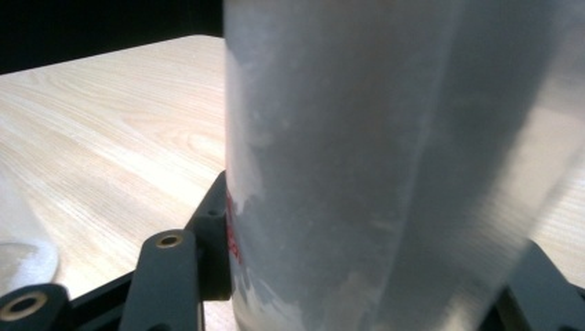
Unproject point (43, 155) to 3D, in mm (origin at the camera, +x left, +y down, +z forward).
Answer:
(218, -10, 261)

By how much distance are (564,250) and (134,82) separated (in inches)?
18.86

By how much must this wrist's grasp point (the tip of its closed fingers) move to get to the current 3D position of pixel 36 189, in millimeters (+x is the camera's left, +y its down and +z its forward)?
(200, 9, 110)

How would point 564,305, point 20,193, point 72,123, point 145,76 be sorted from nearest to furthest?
point 564,305 → point 20,193 → point 72,123 → point 145,76

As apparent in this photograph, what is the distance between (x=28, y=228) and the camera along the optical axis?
190 mm

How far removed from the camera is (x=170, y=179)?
0.23 m

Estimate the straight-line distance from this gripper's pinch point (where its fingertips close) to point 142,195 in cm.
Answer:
15.8

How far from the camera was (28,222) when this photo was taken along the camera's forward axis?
19.4 centimetres

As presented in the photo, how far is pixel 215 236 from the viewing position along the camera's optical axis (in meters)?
0.08

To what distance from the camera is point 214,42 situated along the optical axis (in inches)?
24.37

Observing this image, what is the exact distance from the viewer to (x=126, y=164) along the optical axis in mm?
249

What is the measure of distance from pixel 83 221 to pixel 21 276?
0.147 feet

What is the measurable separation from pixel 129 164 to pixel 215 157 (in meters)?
0.07

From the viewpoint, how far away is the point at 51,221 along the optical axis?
0.20 m

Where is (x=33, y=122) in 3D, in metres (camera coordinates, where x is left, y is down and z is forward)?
(0.267, -0.047, 0.308)

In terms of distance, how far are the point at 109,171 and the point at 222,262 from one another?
0.695 ft

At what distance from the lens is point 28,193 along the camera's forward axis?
0.22 m

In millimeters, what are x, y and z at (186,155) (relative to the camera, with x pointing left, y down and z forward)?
(92, -10, 264)

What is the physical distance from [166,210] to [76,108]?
22.9 centimetres

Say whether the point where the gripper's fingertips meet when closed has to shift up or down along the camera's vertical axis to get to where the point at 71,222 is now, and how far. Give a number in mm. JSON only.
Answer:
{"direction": "down", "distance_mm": 28}

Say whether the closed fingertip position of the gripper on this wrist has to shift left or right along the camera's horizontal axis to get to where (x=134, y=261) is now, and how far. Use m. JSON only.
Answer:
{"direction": "left", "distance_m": 0.098}

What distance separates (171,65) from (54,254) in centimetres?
37.8

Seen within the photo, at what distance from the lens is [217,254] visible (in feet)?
0.25

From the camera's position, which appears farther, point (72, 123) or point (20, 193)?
point (72, 123)

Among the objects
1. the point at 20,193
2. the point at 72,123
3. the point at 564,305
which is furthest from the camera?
the point at 72,123

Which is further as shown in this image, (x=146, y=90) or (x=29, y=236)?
(x=146, y=90)

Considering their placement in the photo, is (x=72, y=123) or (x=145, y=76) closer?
(x=72, y=123)
